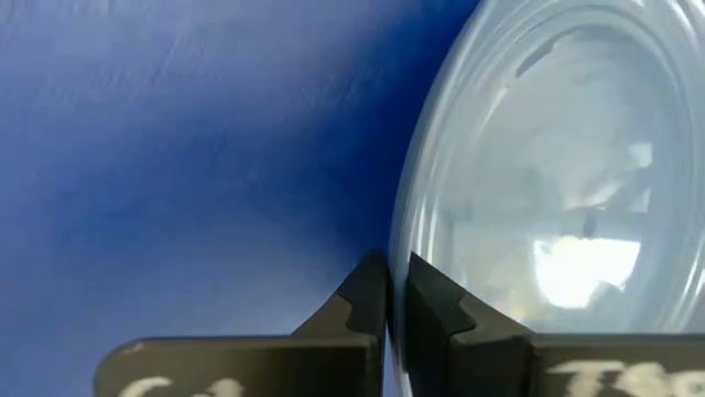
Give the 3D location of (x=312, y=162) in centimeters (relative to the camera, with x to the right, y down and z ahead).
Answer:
(-1.7, -1.5, 13.6)

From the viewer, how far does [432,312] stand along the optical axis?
0.220 ft

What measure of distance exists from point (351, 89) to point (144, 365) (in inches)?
4.57

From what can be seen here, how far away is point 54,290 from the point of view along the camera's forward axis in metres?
0.11

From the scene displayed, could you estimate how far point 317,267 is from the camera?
0.15 metres

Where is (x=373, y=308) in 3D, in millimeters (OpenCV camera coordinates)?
(3, 20, 68)

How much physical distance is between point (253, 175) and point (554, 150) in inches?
4.53

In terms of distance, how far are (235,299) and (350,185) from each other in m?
0.06

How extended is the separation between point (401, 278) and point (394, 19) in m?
0.10

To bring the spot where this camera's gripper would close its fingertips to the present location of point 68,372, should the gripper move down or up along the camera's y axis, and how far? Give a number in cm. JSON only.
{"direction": "down", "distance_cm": 3.9}

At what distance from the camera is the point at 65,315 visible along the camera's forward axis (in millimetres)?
116

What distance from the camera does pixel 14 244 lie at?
0.11 m

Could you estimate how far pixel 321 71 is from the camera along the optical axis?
0.419ft

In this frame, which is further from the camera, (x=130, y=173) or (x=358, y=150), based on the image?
(x=358, y=150)

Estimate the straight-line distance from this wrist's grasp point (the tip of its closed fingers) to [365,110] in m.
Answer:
0.06

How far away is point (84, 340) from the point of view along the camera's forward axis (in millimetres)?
120

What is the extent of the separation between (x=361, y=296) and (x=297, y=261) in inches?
2.99

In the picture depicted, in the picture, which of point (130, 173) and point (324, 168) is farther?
point (324, 168)

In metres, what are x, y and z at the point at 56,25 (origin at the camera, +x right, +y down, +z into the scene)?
(-0.082, -0.048, 0.096)

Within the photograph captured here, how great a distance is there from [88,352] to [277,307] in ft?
0.21

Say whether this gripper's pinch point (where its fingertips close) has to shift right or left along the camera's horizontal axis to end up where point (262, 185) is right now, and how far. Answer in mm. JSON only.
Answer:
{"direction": "left", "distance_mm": 44}

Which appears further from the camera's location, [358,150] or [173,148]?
[358,150]

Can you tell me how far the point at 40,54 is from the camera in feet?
0.32

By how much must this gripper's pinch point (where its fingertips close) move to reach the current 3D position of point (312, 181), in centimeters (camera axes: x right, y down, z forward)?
(-2.7, -2.7, 2.8)

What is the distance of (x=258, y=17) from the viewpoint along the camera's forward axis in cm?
11.5
